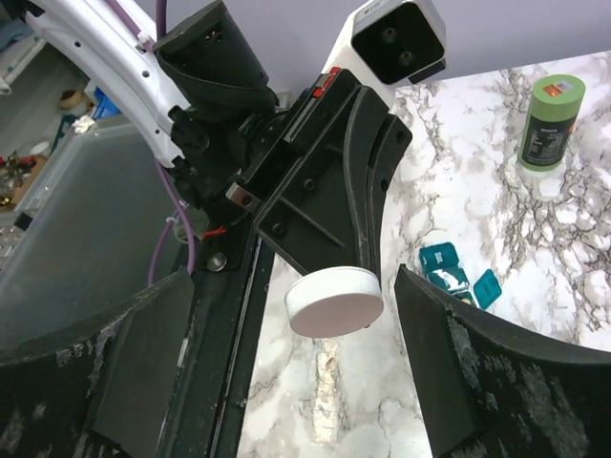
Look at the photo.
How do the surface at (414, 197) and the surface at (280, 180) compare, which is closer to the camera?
The surface at (280, 180)

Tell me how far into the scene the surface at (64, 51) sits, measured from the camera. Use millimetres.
Around 368 mm

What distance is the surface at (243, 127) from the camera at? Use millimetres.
Around 261 mm

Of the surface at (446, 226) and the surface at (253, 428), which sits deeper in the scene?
The surface at (446, 226)

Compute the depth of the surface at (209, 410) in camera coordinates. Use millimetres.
Around 424 mm

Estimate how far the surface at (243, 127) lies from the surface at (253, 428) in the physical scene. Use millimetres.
Around 315 mm

